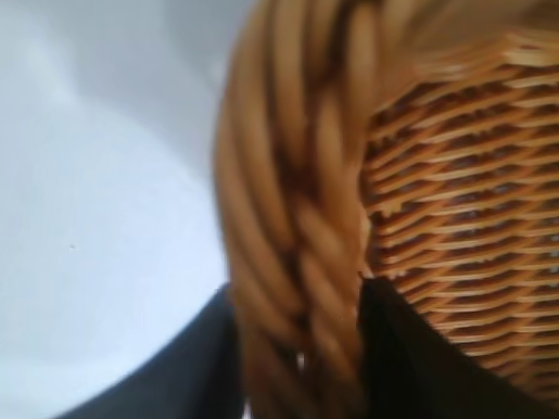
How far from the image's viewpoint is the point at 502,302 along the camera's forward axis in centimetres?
15.7

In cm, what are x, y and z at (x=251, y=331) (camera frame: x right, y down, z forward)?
(-0.5, 2.0, 9.3)

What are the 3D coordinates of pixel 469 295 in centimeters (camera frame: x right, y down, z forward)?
(5.4, 2.4, 15.6)

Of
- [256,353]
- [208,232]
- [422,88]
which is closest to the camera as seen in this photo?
[256,353]

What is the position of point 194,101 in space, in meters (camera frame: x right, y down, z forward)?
(-0.022, -0.029, 0.150)

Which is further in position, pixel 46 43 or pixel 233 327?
pixel 46 43

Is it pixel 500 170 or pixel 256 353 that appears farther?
pixel 500 170

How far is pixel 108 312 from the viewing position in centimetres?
16.7

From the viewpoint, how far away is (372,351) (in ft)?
0.336

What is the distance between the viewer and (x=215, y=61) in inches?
5.78

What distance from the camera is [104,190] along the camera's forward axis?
0.155 metres

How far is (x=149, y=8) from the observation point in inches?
5.57

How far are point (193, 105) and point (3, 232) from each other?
6.2cm

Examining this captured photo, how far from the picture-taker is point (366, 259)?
150mm

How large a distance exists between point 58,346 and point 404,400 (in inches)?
4.78

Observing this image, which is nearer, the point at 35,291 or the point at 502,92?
the point at 502,92

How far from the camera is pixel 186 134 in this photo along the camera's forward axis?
15.2 cm

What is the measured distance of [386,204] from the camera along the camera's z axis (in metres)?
0.147

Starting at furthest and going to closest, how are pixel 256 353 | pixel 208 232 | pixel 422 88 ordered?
pixel 208 232
pixel 422 88
pixel 256 353

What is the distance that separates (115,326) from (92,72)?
2.86 inches

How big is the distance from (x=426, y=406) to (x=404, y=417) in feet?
0.040

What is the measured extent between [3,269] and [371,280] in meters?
0.103

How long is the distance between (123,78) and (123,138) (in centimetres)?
1.6
